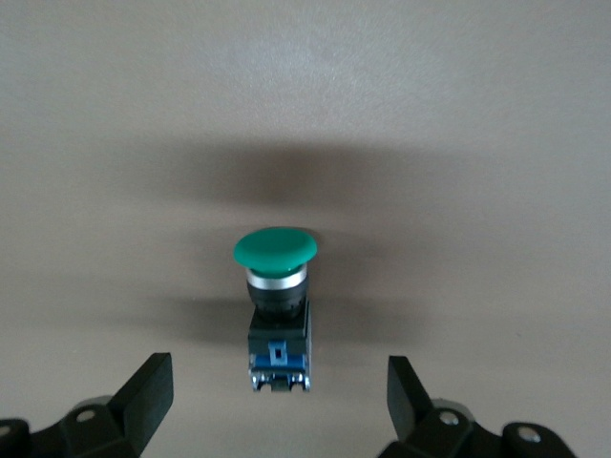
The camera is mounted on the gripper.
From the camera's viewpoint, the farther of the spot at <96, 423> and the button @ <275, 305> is the button @ <275, 305>.
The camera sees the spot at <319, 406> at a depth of 22.9 cm.
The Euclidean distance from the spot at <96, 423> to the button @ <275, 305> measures 8.3 cm.
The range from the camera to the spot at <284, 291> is 16.8 cm.
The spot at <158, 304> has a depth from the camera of 21.2 cm.
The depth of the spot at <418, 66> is 17.2 cm.
